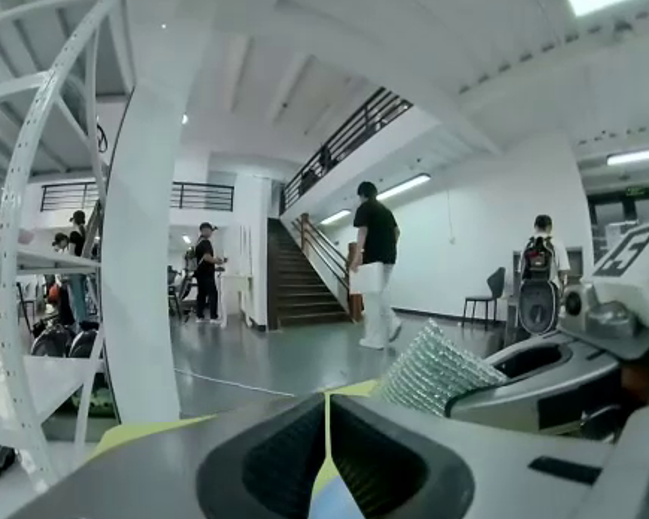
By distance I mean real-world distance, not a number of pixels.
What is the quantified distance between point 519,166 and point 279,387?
381.4cm

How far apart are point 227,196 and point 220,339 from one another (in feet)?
15.95

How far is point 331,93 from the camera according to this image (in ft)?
14.80

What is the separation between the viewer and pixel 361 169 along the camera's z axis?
3418 millimetres

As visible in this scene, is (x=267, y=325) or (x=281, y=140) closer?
(x=267, y=325)

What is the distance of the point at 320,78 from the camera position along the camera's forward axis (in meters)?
4.12

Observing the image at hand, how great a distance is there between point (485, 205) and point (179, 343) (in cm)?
436.7

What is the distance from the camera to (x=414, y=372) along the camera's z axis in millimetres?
124

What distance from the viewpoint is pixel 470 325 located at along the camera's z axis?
9.458ft

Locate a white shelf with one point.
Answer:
(5, 358)

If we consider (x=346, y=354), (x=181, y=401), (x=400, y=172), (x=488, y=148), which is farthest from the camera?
(x=400, y=172)

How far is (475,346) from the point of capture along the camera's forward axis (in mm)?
2055

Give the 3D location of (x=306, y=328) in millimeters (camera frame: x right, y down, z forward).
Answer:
(-242, 935, 2932)

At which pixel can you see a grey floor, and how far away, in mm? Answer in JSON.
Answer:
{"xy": [272, 364], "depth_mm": 1701}

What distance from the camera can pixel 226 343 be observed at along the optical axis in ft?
7.19

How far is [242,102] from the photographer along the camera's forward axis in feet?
16.64

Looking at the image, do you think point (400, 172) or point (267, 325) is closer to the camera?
point (267, 325)

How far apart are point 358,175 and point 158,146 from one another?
10.468ft

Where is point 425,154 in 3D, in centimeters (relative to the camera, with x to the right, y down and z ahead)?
(153.2, -163.5, 318.0)
